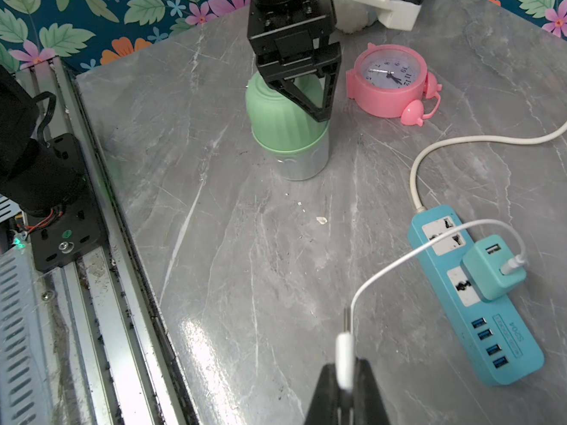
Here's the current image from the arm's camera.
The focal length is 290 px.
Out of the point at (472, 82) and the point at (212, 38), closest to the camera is the point at (472, 82).
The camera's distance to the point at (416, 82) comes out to 367 mm.
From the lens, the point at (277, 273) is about 323 mm away.
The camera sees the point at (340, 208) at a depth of 345 mm.
